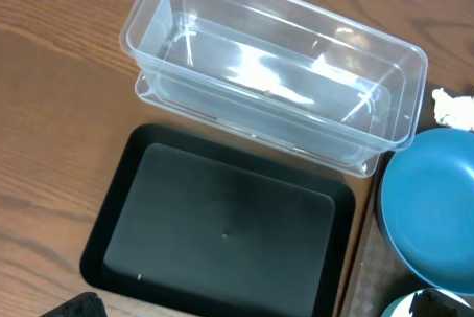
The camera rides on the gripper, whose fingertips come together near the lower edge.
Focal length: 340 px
What is the projected distance from the fingertips to the bowl at pixel [456, 203] along the approach direction? A rough figure will do.
roughly 32 cm
How far forward is the black tray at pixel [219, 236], measured from the fingertips along where the gripper points? A rough figure will do.
roughly 26 cm
What is the lateral distance, with direction, from the gripper tips to the black tray? A rough figure will do.
4 cm to the left
Give me the side offset to the bowl at pixel [456, 203], measured from the fingertips. A rough figure will do.
27 cm to the right
